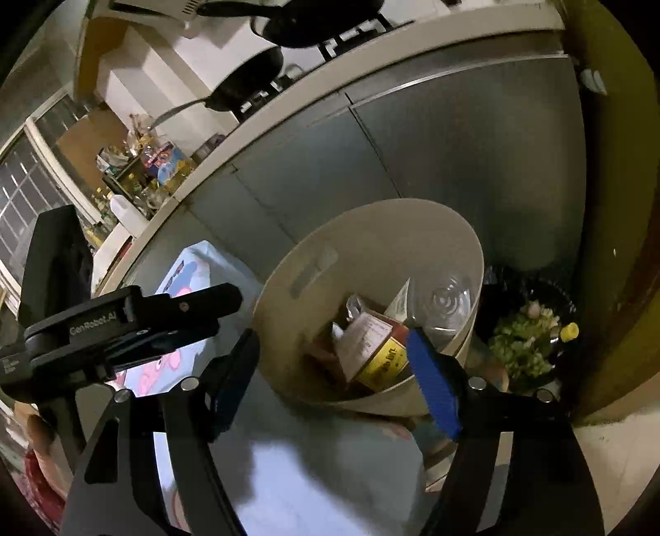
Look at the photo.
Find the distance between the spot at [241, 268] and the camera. About 48.8 centimeters
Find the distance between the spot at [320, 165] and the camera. About 48.0 centimeters
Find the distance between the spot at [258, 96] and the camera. About 66.6 centimeters
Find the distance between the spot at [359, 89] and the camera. About 32.2 centimeters
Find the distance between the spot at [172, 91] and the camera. About 86.2 centimeters
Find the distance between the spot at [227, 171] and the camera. About 60.5 centimeters
